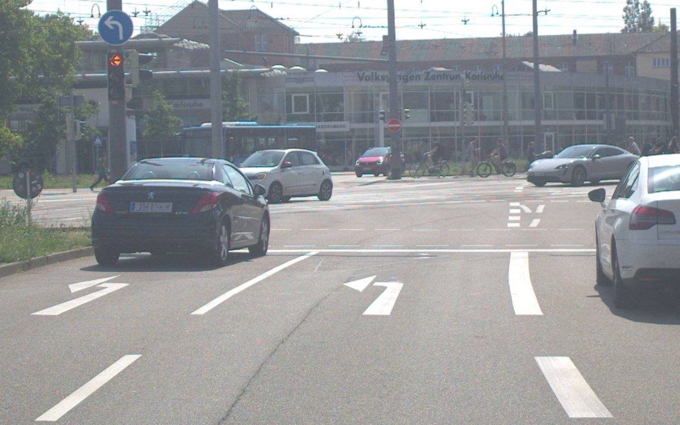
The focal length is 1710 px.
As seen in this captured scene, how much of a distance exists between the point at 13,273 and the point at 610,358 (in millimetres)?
9167

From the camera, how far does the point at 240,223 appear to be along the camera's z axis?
2172 cm

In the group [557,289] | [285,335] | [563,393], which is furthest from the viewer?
[557,289]

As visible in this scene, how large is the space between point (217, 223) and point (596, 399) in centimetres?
1133

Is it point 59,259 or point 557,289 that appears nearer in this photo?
point 557,289

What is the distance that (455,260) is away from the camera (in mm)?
22991

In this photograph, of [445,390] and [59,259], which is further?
[59,259]

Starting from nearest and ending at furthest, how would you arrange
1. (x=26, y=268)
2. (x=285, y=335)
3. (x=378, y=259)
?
(x=285, y=335) < (x=26, y=268) < (x=378, y=259)

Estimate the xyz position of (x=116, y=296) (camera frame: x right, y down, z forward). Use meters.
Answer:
(-2.26, 0.85, 17.36)

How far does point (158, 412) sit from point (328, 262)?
41.8 feet

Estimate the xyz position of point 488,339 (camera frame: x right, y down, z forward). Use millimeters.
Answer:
(1189, 1009, 13725)

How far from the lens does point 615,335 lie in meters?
14.0

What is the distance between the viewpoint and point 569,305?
1653cm

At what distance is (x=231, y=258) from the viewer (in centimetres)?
2184

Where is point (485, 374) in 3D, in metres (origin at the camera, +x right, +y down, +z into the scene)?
(0.98, 1.09, 11.59)

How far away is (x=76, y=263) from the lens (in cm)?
2211

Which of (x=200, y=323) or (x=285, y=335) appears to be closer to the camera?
(x=285, y=335)

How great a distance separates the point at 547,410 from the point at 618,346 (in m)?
3.34

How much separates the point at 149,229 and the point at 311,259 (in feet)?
9.03

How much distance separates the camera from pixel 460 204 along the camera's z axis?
138ft

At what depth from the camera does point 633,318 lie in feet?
50.3

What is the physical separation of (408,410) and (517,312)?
19.8ft

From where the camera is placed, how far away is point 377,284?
1904 centimetres
